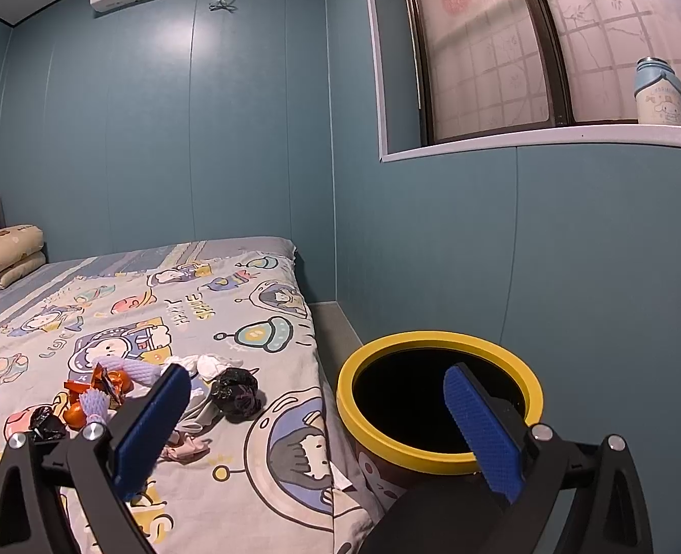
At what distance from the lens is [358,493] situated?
28.2 centimetres

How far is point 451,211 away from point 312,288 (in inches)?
55.44

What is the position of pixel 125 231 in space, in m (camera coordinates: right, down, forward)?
(-1.342, -0.288, 1.605)

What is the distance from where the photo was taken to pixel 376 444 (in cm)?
27.8

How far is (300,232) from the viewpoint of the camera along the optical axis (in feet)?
6.155

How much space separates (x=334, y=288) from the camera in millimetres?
2028

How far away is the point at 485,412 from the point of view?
84mm

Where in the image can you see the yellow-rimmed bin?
[437, 400]

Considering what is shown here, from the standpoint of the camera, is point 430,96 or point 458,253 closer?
point 458,253

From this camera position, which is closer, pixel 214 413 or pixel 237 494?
pixel 237 494

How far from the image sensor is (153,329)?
2.109 ft

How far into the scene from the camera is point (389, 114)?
1.013 metres

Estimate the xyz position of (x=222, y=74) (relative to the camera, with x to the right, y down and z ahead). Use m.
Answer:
(-0.683, -1.220, 1.487)

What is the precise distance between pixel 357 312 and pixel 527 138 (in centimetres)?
124.4

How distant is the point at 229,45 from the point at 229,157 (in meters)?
0.754

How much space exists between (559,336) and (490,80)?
26.99 inches

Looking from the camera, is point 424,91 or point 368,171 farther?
point 368,171

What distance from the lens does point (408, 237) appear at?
92.9cm
